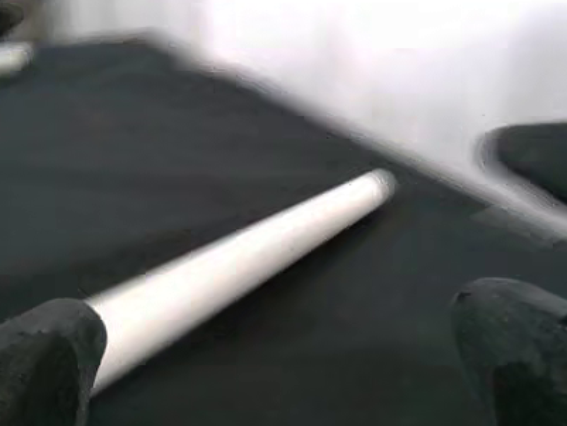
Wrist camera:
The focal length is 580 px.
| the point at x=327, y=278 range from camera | 14.5 inches. |
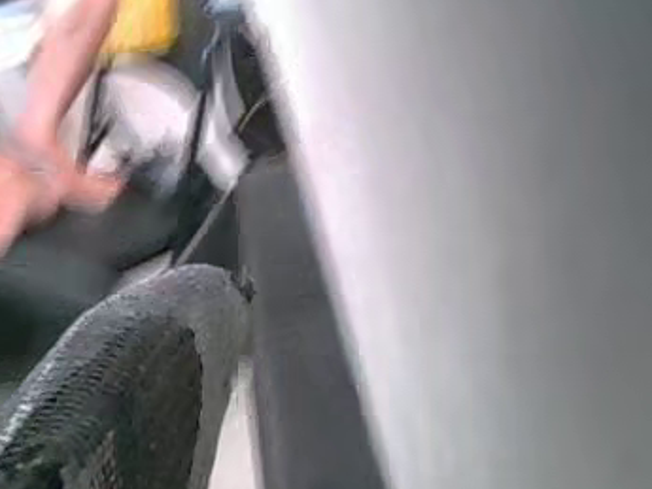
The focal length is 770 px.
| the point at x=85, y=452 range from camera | 2.6 inches. |
